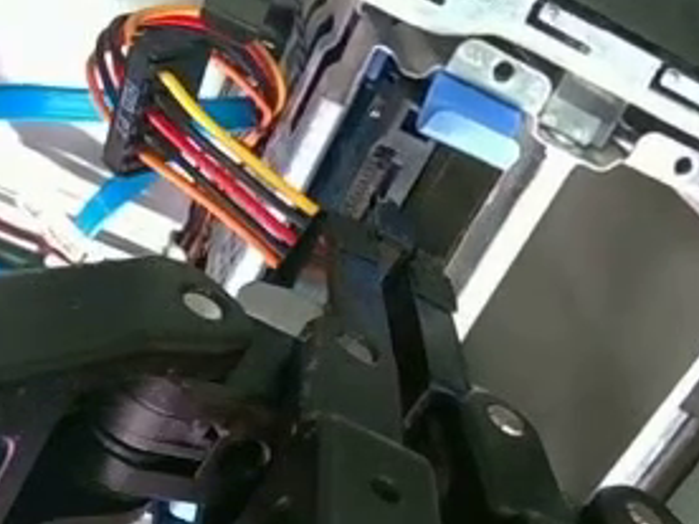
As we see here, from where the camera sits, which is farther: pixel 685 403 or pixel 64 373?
pixel 685 403

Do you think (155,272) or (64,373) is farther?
(155,272)

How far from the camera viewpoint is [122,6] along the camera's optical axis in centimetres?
31.2

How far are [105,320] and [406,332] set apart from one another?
0.055 metres

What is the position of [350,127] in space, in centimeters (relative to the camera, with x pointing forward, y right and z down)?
(17.8, 0.0, -2.3)

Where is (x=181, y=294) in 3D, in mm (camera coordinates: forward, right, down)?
(111, -19, 4)

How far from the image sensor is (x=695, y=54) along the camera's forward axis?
152 mm

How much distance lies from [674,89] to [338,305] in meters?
0.065

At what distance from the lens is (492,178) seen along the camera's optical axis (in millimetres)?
179

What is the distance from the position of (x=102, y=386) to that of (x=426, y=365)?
4.9 centimetres

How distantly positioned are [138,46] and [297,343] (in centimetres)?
6.7

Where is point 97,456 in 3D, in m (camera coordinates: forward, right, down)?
(0.107, -0.027, 0.021)

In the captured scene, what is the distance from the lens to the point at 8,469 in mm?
93

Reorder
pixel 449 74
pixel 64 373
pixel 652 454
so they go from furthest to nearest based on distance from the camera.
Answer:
pixel 652 454
pixel 449 74
pixel 64 373

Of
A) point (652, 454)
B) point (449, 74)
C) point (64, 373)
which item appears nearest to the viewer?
point (64, 373)

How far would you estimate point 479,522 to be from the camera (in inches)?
4.20

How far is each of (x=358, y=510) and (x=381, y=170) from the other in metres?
0.099

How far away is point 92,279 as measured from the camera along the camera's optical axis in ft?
0.341

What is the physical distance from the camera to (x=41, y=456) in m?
0.103

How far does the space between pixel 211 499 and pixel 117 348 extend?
25 millimetres

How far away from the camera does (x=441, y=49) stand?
16.6 centimetres

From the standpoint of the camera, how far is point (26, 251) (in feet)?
0.930

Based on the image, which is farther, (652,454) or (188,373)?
(652,454)
